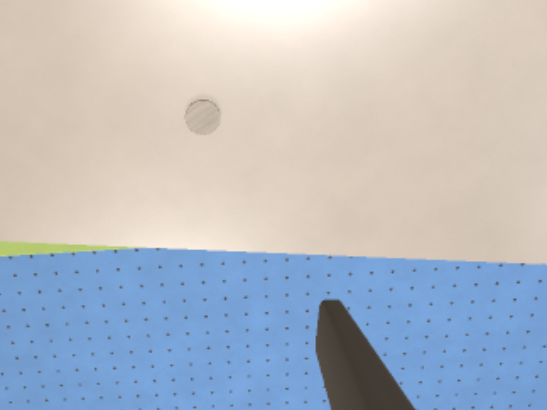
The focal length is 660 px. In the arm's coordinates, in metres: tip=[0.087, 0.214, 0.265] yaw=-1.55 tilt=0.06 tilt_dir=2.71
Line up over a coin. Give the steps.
Coin: pixel (203, 117)
Where the gripper would land: (176, 76)
Gap right in the image ≈ 0.016 m
Gap up in the image ≈ -0.023 m
Image right, in the arm's axes = (cos(yaw), sin(yaw)) = (cos(-1.55), sin(-1.55)) = (0.021, -1.000)
Image up, in the arm's axes = (-sin(yaw), cos(yaw)) = (1.000, 0.021)
Move = gap right × image right + gap up × image up = 0.016 × (0.021, -1.000) + (-0.023) × (1.000, 0.021) = (-0.023, -0.016) m
New position = tip + move = (0.087, 0.214) + (-0.023, -0.016) = (0.064, 0.198) m
Length of the move = √((-0.023)² + (-0.016)²) = 0.028 m
Already lined up (within 0.02 m)? 0.028 ≥ 0.02, so no
